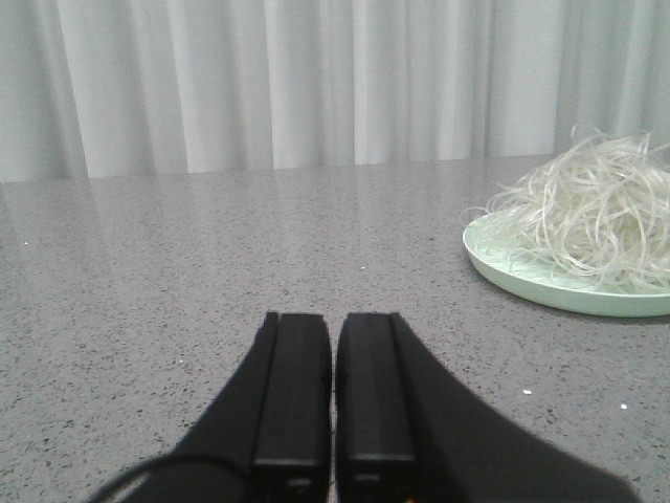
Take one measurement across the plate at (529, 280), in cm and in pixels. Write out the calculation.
True span: about 13.3 cm
Opposite edges: (463, 238), (645, 316)
Span in pixels = sqrt((645 - 463)^2 + (316 - 238)^2) = 198 px
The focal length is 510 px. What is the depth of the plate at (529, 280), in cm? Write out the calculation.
Distance from the camera = focal length * true span / span in pixels = 510 * 13.3 / 198 = 34.3 cm
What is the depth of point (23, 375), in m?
0.30
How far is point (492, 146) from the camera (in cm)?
81.8
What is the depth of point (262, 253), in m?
0.46
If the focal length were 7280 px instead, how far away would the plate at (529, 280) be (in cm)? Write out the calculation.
Distance from the camera = focal length * true span / span in pixels = 7280 * 13.3 / 198 = 489.0 cm
